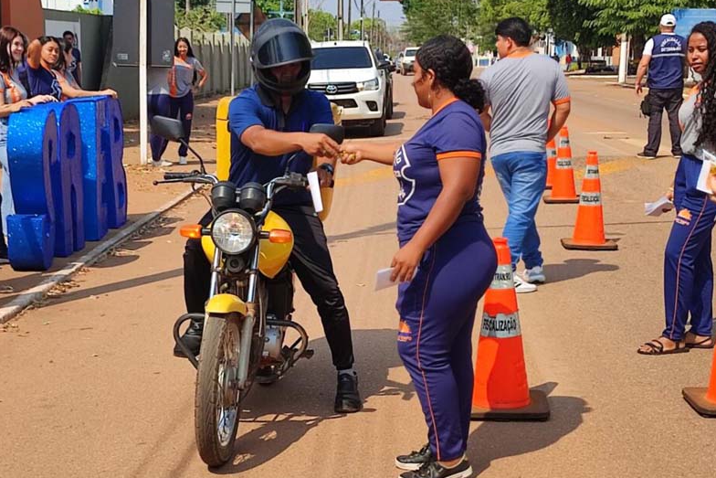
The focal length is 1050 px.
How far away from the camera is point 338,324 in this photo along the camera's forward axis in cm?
543

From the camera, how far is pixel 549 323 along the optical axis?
7207 mm

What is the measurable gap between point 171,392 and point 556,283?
3.84 m

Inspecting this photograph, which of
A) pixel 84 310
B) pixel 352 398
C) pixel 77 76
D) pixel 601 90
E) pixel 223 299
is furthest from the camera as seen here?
pixel 601 90

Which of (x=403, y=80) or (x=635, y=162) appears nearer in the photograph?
(x=635, y=162)

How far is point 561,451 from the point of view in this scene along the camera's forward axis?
4.88 meters

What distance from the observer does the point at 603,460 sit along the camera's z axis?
4.75m

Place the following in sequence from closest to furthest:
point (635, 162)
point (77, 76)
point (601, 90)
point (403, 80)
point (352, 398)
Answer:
point (352, 398) → point (635, 162) → point (77, 76) → point (601, 90) → point (403, 80)

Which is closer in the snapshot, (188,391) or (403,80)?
(188,391)

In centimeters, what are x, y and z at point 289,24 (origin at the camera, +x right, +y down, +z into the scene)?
(-33, -104, 508)

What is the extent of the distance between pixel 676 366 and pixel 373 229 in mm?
5074

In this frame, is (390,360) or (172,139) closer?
(172,139)

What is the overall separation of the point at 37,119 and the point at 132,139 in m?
11.0

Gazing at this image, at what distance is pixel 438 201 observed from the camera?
409cm

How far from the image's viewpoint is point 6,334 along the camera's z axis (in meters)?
6.82

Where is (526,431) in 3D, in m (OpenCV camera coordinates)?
(0.83, 0.94, 5.16)

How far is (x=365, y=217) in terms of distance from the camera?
38.3 ft

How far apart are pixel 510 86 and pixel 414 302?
12.5 ft

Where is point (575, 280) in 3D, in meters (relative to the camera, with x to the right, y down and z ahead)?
(1.78, 0.34, 8.58)

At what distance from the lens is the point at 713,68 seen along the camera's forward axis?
6010 mm

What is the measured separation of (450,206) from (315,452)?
147 cm

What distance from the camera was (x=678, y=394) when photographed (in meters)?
5.68

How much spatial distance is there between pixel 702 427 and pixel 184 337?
102 inches
